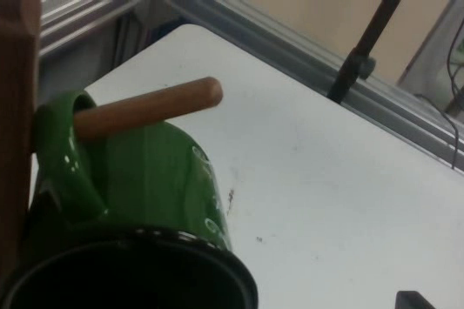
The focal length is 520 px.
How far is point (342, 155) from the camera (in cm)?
69.0
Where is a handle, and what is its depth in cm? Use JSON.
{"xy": [64, 169], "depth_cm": 15.9}
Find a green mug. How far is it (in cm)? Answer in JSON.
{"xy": [128, 260], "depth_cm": 17.7}
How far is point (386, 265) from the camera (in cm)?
57.7
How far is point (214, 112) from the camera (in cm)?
67.5
